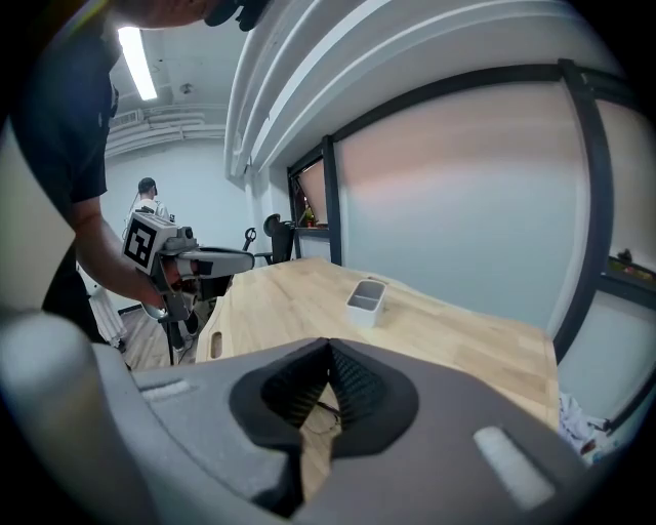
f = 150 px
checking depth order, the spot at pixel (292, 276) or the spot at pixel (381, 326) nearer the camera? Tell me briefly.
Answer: The spot at pixel (381, 326), I think.
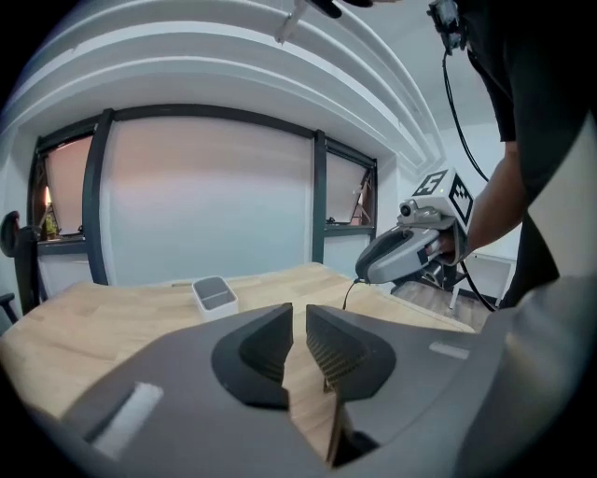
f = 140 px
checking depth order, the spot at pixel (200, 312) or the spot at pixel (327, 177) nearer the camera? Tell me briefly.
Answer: The spot at pixel (200, 312), I think.
